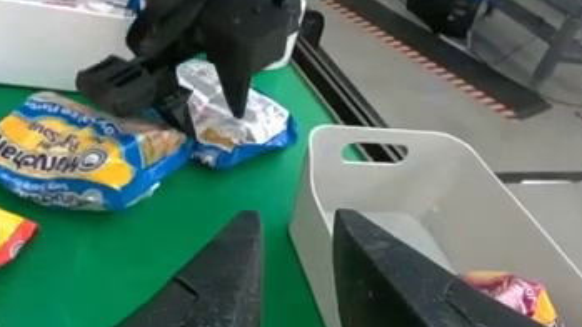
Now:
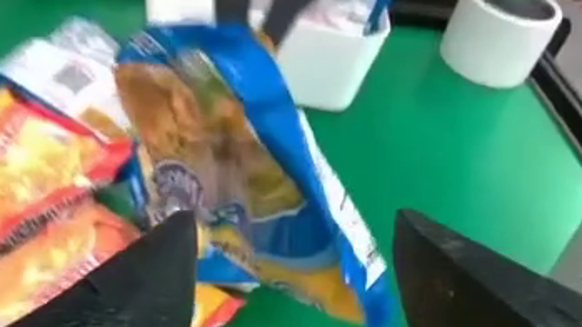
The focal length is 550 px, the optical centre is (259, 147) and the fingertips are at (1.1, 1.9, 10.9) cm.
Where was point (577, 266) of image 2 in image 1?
[307, 185]
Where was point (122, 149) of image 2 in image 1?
out of view
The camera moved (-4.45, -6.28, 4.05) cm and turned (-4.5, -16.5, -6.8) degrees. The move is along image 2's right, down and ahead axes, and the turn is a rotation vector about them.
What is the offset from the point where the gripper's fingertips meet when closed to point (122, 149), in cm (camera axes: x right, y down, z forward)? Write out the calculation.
Match in image 1: out of view, so can't triangulate
Estimated depth ≈ 35.5 cm
Right of the camera = (x - centre x) · depth / focal length = (122 - 259) · 35.5 / 550 = -8.8 cm
Down from the camera = (y - centre y) · depth / focal length = (149 - 147) · 35.5 / 550 = 0.1 cm
From the fingertips = (right, down, depth) - fingertips = (-8.8, 0.1, 35.5) - (1.1, 1.9, 10.9) = (-9.9, -1.8, 24.6) cm
Between the fingers? no
